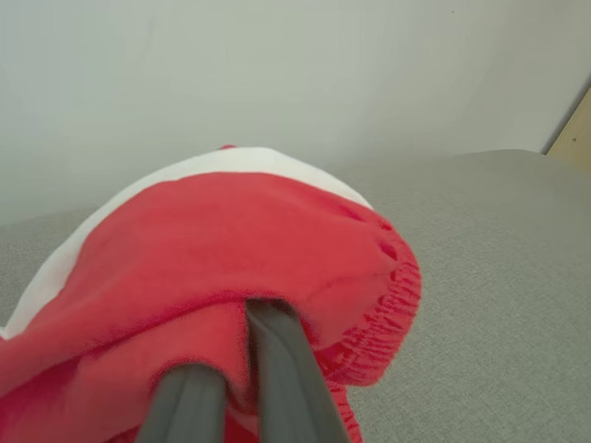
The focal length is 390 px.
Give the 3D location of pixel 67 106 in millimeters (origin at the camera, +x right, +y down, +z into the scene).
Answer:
(-296, -153, 487)

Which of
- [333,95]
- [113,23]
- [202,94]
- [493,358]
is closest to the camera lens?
[493,358]

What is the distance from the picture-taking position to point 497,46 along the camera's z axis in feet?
2.632

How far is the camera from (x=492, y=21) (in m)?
0.757

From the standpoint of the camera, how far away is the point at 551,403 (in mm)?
296

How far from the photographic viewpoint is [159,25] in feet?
1.626

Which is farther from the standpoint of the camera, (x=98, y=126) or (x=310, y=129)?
(x=310, y=129)

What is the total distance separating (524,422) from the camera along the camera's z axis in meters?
0.278

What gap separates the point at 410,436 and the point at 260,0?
20.69 inches

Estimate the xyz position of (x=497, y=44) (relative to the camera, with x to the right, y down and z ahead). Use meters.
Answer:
(0.349, -0.308, 0.800)

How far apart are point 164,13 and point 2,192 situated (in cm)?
32.7

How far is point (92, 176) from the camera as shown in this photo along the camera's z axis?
0.556 metres

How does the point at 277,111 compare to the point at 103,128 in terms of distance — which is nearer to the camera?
the point at 103,128

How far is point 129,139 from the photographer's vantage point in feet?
1.823

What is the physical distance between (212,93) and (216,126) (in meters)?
0.051

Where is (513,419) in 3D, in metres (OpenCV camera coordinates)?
(0.148, 0.136, 0.278)

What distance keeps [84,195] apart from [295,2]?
1.318 ft

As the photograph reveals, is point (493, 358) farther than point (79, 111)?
No

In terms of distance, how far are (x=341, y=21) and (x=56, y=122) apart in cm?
42.3

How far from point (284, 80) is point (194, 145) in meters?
0.165

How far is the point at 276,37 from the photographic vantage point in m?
0.579

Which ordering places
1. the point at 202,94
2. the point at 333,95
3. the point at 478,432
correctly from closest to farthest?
1. the point at 478,432
2. the point at 202,94
3. the point at 333,95

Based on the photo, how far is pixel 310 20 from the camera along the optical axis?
59.0cm
